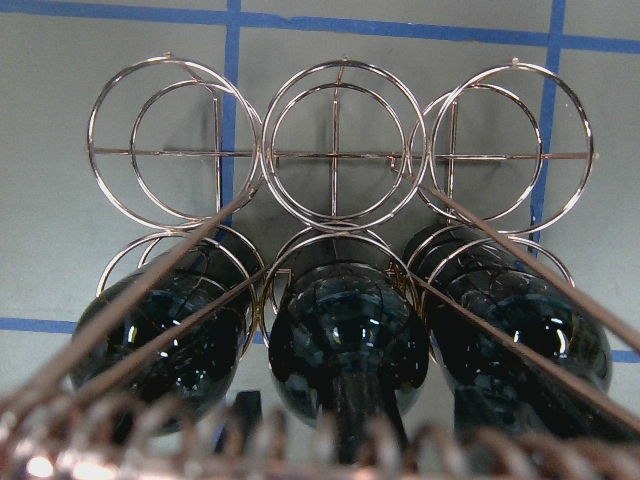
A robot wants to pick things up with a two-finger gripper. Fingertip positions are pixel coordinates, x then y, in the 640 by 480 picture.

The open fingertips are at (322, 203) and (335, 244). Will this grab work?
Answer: Yes

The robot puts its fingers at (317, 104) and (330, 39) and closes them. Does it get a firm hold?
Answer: Yes

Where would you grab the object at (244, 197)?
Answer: [[234, 155], [298, 164]]

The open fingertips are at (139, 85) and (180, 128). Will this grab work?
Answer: Yes

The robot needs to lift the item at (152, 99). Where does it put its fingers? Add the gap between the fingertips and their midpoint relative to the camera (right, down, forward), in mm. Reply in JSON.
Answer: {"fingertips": [[141, 96], [168, 127]], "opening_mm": 28, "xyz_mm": [-123, -90, 331]}

